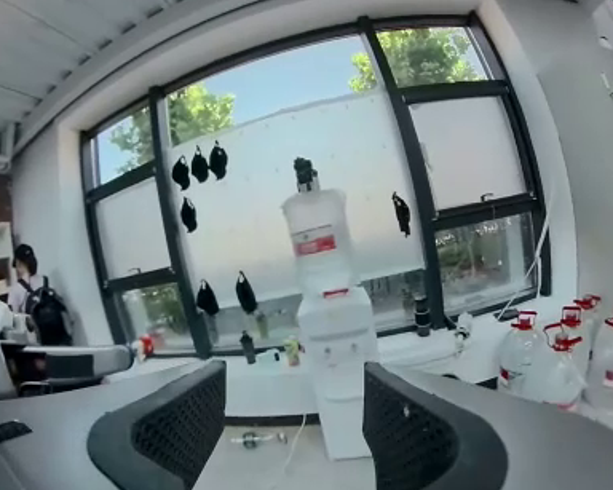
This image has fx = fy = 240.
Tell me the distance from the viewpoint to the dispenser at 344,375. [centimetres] 97.1
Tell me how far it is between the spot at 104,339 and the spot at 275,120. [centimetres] 226.8
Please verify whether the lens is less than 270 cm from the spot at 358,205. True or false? true
